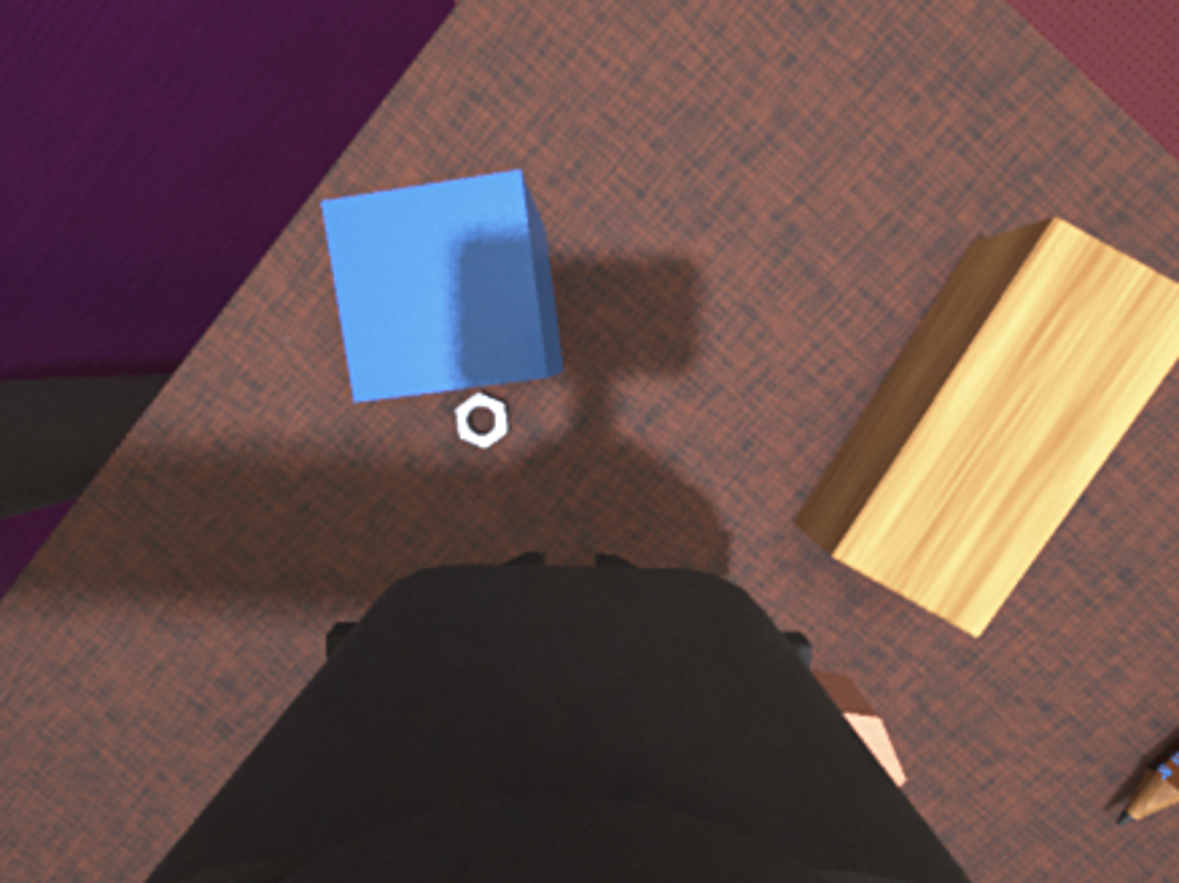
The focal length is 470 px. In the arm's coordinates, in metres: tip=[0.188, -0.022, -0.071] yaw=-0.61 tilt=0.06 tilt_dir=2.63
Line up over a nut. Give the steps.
Nut: pixel (469, 418)
Where the gripper would land: (572, 547)
Offset right in the picture: about -0.036 m
Offset up in the picture: about 0.047 m
Picture right, in the arm's axes = (cos(yaw), sin(yaw)) = (cos(-0.61), sin(-0.61)) = (0.820, -0.573)
Picture up, in the arm's axes = (-sin(yaw), cos(yaw)) = (0.573, 0.820)
Move = offset right * picture right + offset up * picture up = -0.036 * (0.820, -0.573) + 0.047 * (0.573, 0.820) = (-0.003, 0.059) m
Target = tip + move = (0.188, -0.022) + (-0.003, 0.059) = (0.185, 0.037) m
Length of the move = sqrt((-0.003)^2 + 0.059^2) = 0.059 m
Lined up before the move (within 0.02 m)? 0.059 >= 0.02, so no
